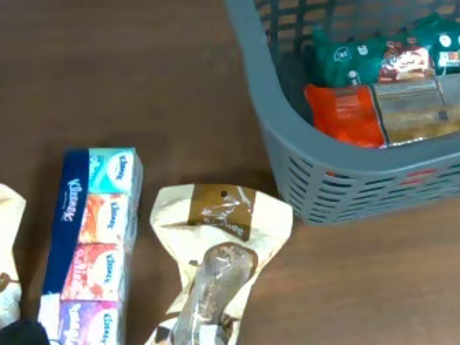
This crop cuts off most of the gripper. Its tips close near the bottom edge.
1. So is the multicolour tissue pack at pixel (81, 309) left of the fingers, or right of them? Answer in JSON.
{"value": "left"}
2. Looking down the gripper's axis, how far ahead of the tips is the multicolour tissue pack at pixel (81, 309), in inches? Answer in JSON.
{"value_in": 9.7}
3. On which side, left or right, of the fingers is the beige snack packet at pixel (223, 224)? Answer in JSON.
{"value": "left"}
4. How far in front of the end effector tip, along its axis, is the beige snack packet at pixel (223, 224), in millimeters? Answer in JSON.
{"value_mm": 330}
